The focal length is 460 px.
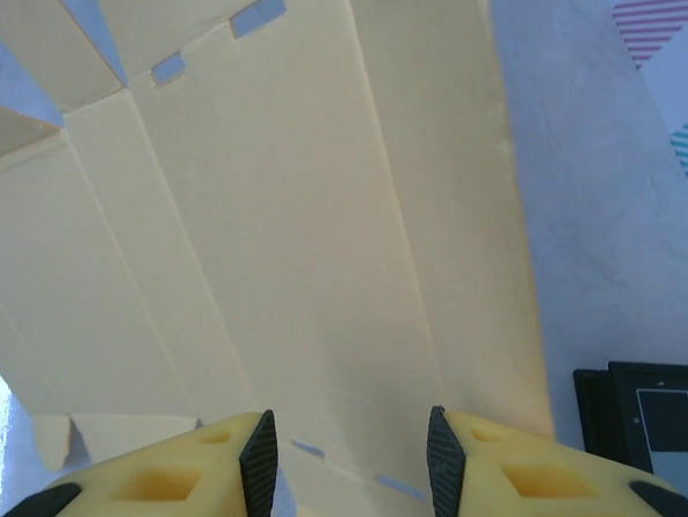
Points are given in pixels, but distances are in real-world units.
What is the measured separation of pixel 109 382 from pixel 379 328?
0.555ft

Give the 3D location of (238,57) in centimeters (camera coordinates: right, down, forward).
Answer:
(-2.6, -5.0, 11.3)

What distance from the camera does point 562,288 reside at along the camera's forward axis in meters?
0.380

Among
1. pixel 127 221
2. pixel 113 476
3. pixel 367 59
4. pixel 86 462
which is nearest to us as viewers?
pixel 113 476

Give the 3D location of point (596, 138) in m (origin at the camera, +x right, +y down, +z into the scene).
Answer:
(0.252, -0.119, 0.451)

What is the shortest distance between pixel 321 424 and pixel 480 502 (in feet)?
0.333

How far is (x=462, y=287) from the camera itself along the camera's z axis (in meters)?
0.096

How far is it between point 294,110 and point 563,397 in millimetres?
328

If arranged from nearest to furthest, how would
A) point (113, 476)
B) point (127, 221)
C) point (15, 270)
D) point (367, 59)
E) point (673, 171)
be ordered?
point (113, 476) → point (367, 59) → point (127, 221) → point (15, 270) → point (673, 171)

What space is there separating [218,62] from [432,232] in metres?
0.072

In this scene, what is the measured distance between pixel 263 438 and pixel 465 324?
0.048 metres

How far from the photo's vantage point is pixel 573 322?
37.0cm

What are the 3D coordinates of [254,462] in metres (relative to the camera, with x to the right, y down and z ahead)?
(-0.015, 0.034, 0.076)

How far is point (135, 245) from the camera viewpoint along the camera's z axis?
17.6 cm

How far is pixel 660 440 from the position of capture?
30.2 centimetres

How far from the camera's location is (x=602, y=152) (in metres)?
0.446

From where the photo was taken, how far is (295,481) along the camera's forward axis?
0.189m

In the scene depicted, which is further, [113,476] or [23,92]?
[23,92]

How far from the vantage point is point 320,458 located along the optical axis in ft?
0.545

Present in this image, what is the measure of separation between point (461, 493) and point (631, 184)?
18.23 inches

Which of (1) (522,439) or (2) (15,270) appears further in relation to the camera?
(2) (15,270)

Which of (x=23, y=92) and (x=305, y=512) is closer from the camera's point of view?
(x=305, y=512)

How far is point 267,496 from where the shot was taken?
84 millimetres
